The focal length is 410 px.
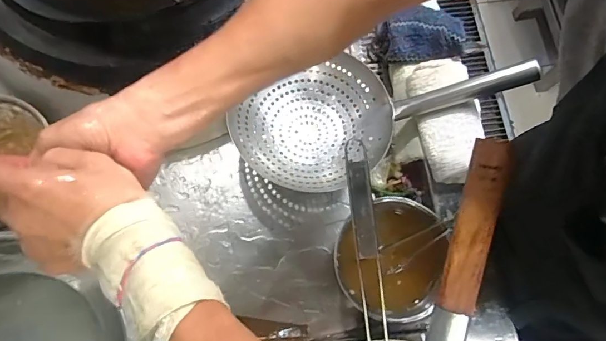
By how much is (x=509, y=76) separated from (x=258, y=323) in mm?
495

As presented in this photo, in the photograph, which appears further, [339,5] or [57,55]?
[57,55]

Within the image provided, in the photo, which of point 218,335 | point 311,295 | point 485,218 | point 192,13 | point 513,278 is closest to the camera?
point 218,335

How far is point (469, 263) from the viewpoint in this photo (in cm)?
41.8

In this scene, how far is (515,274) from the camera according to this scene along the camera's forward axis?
1.664 feet

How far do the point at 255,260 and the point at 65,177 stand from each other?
366 mm

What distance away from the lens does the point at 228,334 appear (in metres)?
0.269

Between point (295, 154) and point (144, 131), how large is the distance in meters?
0.306

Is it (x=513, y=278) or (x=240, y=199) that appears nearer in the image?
(x=513, y=278)

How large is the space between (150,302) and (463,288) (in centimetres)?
30.4

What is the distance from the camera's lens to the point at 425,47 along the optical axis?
0.638 m

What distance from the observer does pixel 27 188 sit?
295 mm

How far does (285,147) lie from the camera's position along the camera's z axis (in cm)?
63.9

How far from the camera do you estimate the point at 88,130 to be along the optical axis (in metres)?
0.348

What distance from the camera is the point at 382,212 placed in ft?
1.998

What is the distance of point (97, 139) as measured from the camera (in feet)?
1.140

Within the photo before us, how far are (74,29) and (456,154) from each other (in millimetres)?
530

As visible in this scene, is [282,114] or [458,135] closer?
[458,135]

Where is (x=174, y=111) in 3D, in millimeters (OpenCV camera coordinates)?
(-112, -51, 362)

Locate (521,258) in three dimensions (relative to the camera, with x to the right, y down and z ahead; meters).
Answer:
(0.263, 0.105, 0.488)

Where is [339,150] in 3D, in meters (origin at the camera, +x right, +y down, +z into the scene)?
(0.058, -0.031, 0.641)

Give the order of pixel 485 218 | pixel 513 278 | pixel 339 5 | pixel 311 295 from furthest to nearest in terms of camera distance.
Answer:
pixel 311 295 > pixel 513 278 > pixel 485 218 > pixel 339 5

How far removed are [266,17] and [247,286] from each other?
414mm
